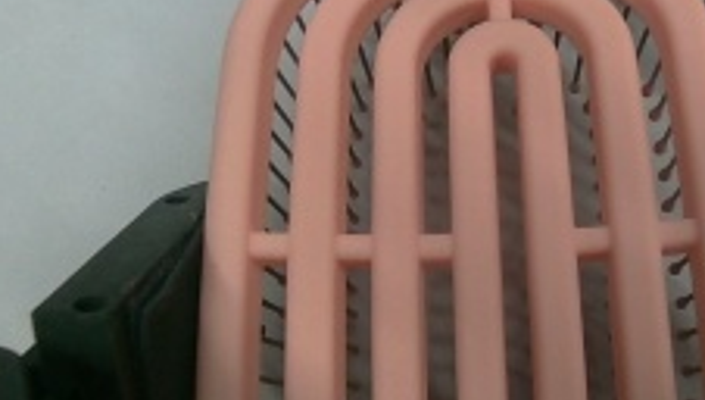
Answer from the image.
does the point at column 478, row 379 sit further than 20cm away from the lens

no

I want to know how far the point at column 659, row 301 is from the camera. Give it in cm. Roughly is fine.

~7cm

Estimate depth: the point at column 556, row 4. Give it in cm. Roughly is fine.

~8cm

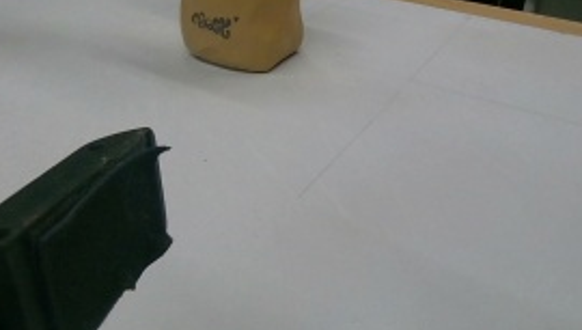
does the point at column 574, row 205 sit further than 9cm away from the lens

yes

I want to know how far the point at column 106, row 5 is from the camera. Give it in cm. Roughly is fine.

~44cm

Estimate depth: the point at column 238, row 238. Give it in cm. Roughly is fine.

~20cm

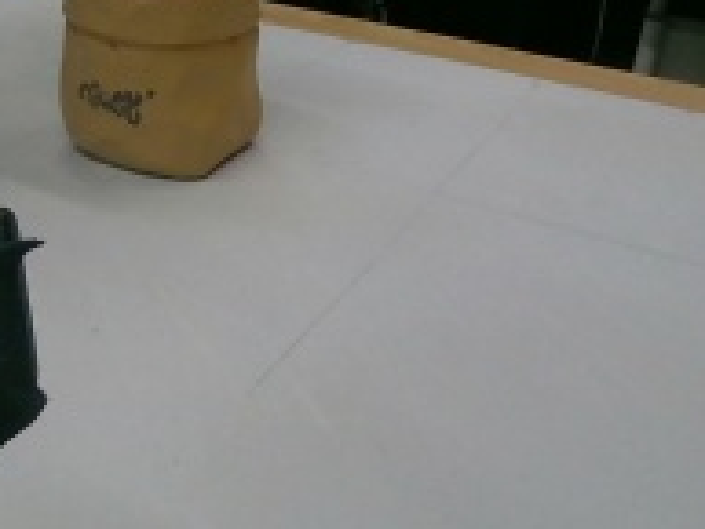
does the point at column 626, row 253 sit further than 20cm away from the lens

yes

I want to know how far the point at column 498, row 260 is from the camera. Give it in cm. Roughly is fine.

~28cm

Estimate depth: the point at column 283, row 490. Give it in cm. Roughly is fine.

~20cm

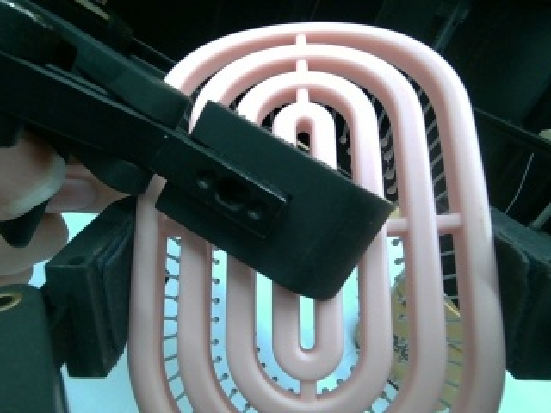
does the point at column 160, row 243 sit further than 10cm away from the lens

no

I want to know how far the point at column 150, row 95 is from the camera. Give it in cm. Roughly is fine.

~7cm

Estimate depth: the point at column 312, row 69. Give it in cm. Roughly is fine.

~9cm

